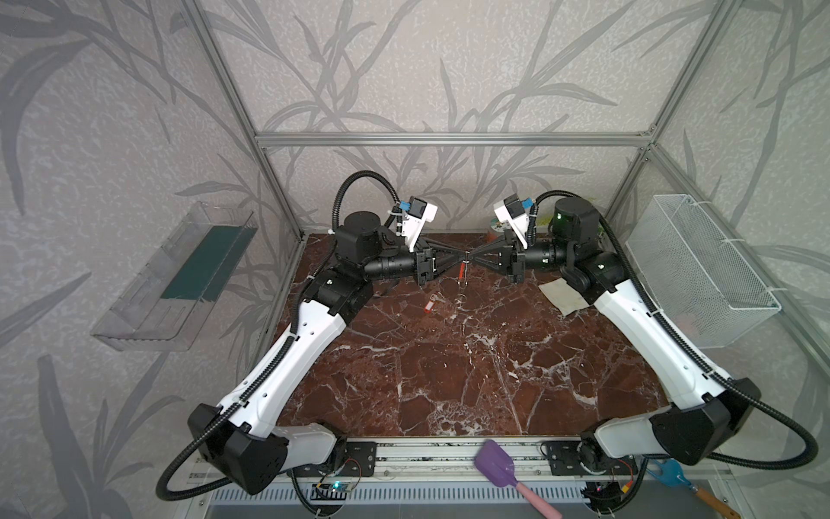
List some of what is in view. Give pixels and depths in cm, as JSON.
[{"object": "key with red tag", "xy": [433, 298], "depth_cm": 105.0}, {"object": "white wire mesh basket", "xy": [715, 305], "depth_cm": 63.0}, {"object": "purple pink toy shovel", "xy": [492, 462], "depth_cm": 73.6}]
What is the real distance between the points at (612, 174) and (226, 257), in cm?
116.9
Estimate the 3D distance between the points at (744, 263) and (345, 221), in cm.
81.1
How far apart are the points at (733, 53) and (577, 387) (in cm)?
88.3
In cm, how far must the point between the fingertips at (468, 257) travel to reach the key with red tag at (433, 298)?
46.3
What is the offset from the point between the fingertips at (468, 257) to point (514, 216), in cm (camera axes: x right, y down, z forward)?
7.2, -6.9, -6.1
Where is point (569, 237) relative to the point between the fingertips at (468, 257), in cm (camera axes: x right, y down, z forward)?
16.3, -3.3, -7.5
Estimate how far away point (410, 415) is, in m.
0.821
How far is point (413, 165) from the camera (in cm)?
106.5
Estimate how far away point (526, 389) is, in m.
0.862
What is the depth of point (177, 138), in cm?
70.7
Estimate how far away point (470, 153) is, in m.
1.036
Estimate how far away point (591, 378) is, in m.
0.878
